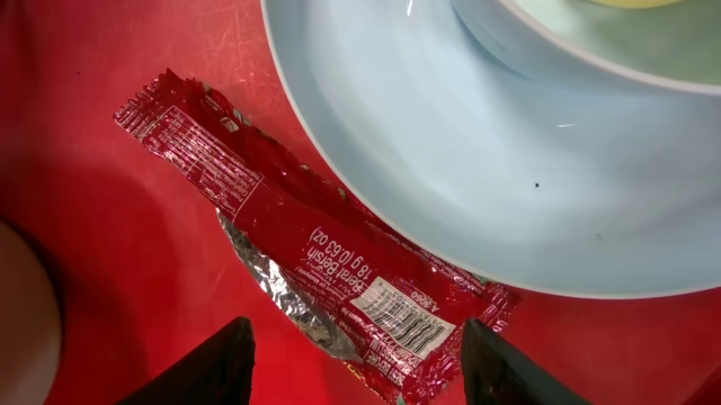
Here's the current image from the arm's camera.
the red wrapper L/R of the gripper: right
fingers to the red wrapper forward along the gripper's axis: 0.7 inches
